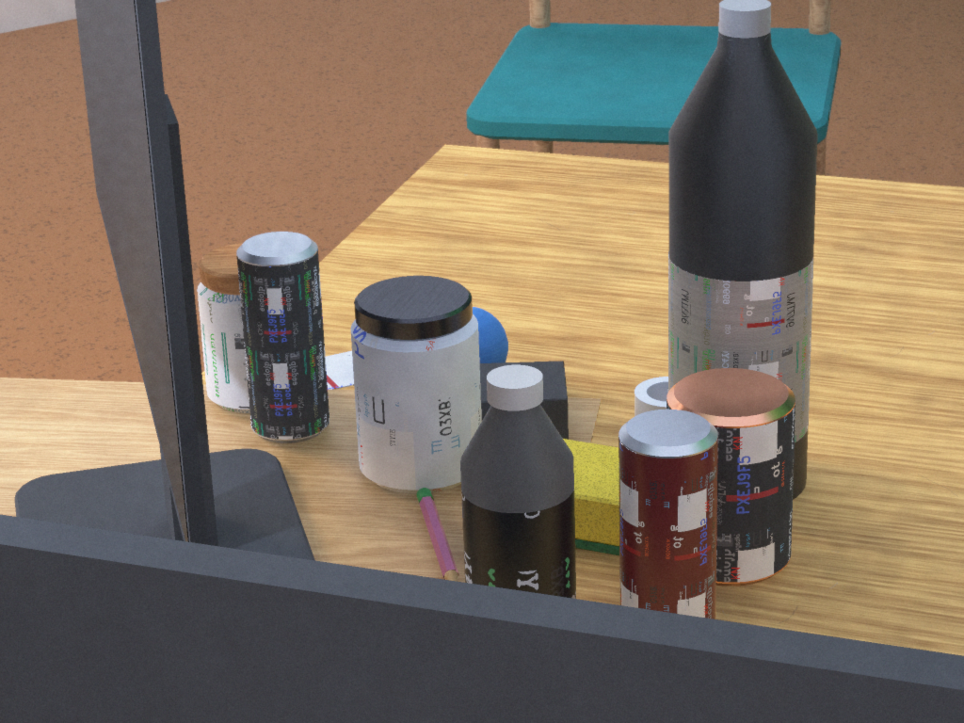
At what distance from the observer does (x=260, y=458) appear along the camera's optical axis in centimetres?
143.4

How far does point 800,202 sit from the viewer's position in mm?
1302

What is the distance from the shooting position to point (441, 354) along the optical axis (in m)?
1.362

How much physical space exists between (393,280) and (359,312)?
4.9 centimetres

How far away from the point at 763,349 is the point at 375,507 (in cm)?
26.4

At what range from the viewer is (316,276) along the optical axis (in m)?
1.441

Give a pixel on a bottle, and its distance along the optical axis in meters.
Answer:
(744,218), 1.292 meters

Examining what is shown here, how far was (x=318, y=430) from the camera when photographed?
1478 millimetres

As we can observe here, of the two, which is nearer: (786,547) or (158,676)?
(158,676)

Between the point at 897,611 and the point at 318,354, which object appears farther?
the point at 318,354

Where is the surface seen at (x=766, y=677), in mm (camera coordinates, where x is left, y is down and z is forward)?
(-92, 102, 711)

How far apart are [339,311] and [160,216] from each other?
0.721 meters

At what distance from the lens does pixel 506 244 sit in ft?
5.894

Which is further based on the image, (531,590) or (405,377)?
(405,377)

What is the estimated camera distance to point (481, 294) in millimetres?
1703

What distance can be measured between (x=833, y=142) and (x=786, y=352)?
2.674 m

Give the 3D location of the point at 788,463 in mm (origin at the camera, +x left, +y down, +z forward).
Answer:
(-177, 59, 1273)

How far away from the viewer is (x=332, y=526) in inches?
53.89
